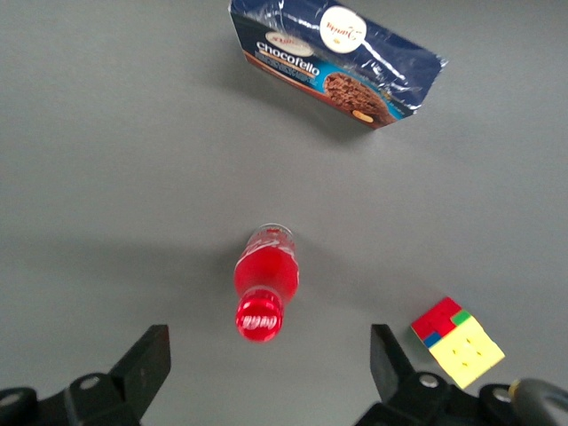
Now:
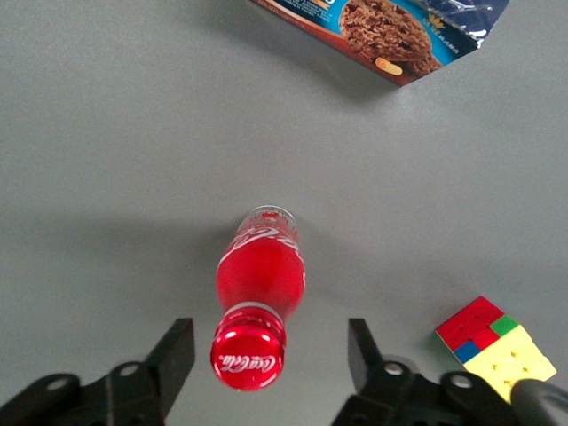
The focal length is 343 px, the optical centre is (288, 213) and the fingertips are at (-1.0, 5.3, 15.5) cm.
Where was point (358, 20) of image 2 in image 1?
[336, 86]
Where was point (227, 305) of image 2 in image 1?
[243, 291]
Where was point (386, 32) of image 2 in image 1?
[357, 95]
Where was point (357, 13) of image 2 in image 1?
[335, 82]
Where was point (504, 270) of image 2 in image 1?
[464, 274]
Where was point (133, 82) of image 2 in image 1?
[162, 127]
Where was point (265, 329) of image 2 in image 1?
[270, 301]
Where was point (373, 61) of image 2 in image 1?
[351, 112]
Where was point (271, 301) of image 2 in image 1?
[273, 287]
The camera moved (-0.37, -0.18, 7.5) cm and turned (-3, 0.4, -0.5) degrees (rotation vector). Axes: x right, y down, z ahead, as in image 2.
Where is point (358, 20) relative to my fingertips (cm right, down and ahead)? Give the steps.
Match in image 1: (336, 86)
Lens distortion: small
With the camera's turn undone = (336, 86) rotated by (3, -0.4, 0.5) degrees = (336, 66)
Shift in y = 66 - 20 = 46 px
Pixels from centre = 66 - 213 = -147 px
Depth = (focal length * move down - pixels from centre * move ahead) / shift = (343 * (-0.18) - (-147) * 7.5) / 46 = (-61.74 - (-1102.5)) / 46 = 1040.76 / 46 = 22.6 cm
Right of the camera = (x - centre x) * depth / focal length = (358 - 288) * 22.6 / 343 = 4.6 cm
Down from the camera = (y - centre y) * depth / focal length = (20 - 213) * 22.6 / 343 = -12.7 cm
From the fingertips = (right, down, depth) - fingertips = (4.6, -12.7, 22.6) - (-1.0, 5.3, 15.5) = (5.6, -18.0, 7.1) cm
Would the fingertips close on that exact spot? no
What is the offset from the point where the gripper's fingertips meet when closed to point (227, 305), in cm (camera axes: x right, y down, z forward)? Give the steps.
Match in image 1: (243, 291)
Lens distortion: small
With the camera's turn undone = (243, 291) rotated by (3, -0.4, 0.5) degrees = (240, 272)
Shift in y = 272 - 305 = -33 px
Pixels from centre = 272 - 213 = 59 px
Depth = (focal length * move down - pixels from centre * move ahead) / shift = (343 * (-0.18) - 59 * 7.5) / (-33) = (-61.74 - 442.5) / (-33) = -504.24 / (-33) = 15.3 cm
Right of the camera = (x - centre x) * depth / focal length = (227 - 288) * 15.3 / 343 = -2.7 cm
Down from the camera = (y - centre y) * depth / focal length = (305 - 213) * 15.3 / 343 = 4.1 cm
From the fingertips = (right, down, depth) - fingertips = (-2.7, 4.1, 15.3) - (-1.0, 5.3, 15.5) = (-1.7, -1.2, -0.2) cm
Would the fingertips close on that exact spot? maybe
